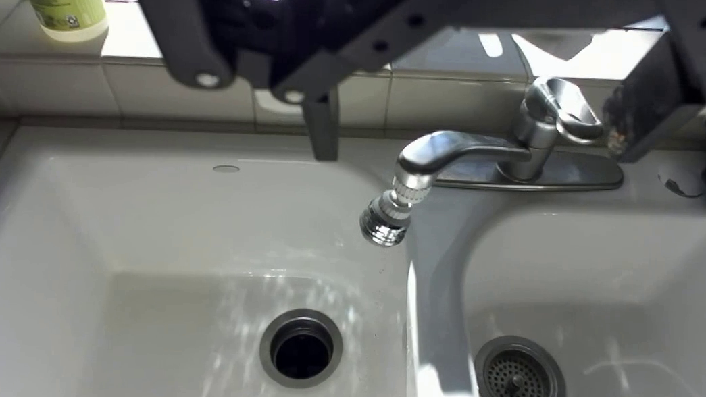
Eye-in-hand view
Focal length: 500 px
Query: I'd like the distance from the camera to pixel (165, 377). I need it in cm. Use a full sentence.
Result: From the viewpoint of this photo, pixel (165, 377) is 41.1 centimetres away.
Query: Is pixel (248, 288) nearer than 100 centimetres to the camera or not?
Result: Yep
Query: camera to pixel (211, 273) distance pls
I need it in cm. Use a full sentence.
Result: From the lens, pixel (211, 273) is about 47.5 centimetres away.
Query: For this image, determine the depth of pixel (239, 396). I need it in cm. Use a full sentence.
Result: The range from the camera to pixel (239, 396) is 40.1 centimetres.
